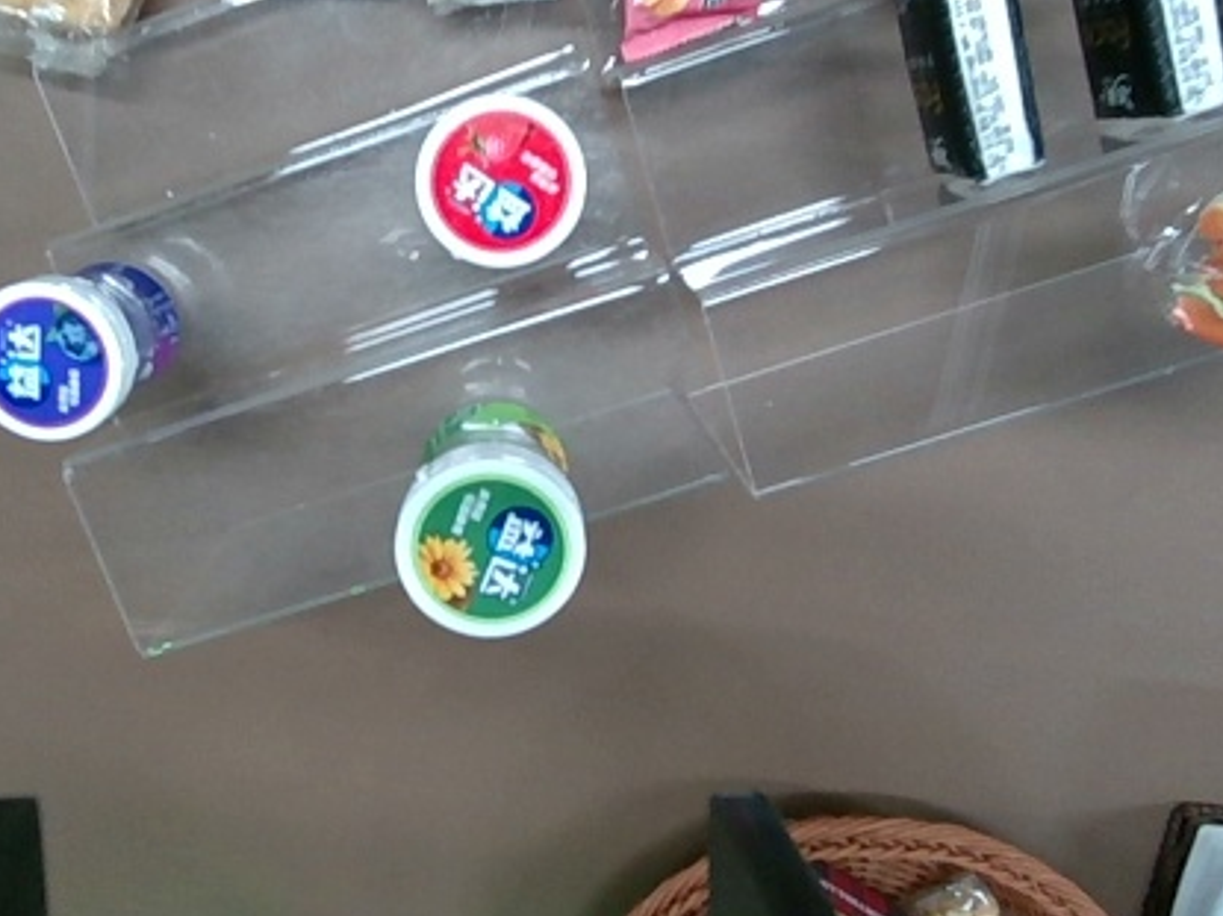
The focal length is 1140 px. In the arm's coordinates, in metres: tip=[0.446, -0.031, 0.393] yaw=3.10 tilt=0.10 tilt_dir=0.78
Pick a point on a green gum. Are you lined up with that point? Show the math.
Green gum: pixel (493, 531)
Going straight down, the gripper lands at: (466, 486)
Offset right in the picture ≈ 0.008 m
Offset up in the picture ≈ -0.013 m
Picture right, in the arm's axes = (cos(yaw), sin(yaw)) = (cos(3.10), sin(3.10)) = (-0.999, 0.042)
Picture up, in the arm's axes = (-sin(yaw), cos(yaw)) = (-0.042, -0.999)
Move = offset right × picture right + offset up × picture up = 0.008 × (-0.999, 0.042) + (-0.013) × (-0.042, -0.999) = (-0.007, 0.013) m
New position = tip + move = (0.446, -0.031) + (-0.007, 0.013) = (0.439, -0.018) m
Length of the move = √((-0.007)² + 0.013²) = 0.015 m
Lined up (within 0.02 m)? 0.015 < 0.02, so yes
